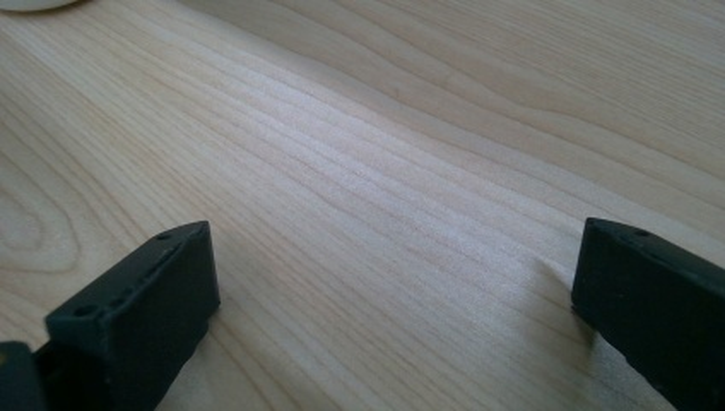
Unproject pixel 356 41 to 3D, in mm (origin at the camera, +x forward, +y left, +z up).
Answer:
(138, 2, 61)

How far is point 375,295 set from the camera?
0.312 feet

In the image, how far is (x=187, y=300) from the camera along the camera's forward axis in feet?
0.223

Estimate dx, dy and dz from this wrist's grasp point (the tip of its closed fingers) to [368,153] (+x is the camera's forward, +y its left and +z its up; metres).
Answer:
(0.003, 0.007, 0.023)

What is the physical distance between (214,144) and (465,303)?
0.289ft

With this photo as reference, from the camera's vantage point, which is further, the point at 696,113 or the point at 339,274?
the point at 696,113

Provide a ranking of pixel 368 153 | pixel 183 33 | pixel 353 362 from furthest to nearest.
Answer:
pixel 183 33
pixel 368 153
pixel 353 362

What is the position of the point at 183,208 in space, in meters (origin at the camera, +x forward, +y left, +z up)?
(0.107, 0.051, -0.001)

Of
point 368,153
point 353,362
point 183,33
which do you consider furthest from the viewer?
point 183,33

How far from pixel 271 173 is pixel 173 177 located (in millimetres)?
29

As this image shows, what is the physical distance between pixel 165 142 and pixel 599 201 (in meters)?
0.133

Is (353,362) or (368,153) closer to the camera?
(353,362)

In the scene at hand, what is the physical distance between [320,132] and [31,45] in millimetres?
117

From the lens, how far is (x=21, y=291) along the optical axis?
3.76 inches

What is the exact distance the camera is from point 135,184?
11.0cm

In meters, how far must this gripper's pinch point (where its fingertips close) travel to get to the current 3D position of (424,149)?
0.026

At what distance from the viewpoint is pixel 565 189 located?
4.31 inches

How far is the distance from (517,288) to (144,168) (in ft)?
0.370

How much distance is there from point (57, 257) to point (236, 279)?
1.98 inches

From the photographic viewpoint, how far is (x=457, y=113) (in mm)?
123

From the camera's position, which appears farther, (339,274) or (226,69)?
(226,69)

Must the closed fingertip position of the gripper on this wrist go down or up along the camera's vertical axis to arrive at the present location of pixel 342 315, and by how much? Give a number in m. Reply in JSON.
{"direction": "down", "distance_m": 0.021}

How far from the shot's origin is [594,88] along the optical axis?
128 millimetres

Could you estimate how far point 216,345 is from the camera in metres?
0.090

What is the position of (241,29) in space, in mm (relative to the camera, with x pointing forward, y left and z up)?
(142, 46, 67)

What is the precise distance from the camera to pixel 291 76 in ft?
0.428

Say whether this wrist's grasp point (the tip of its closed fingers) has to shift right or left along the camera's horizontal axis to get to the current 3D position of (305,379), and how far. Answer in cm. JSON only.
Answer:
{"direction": "left", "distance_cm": 2.2}
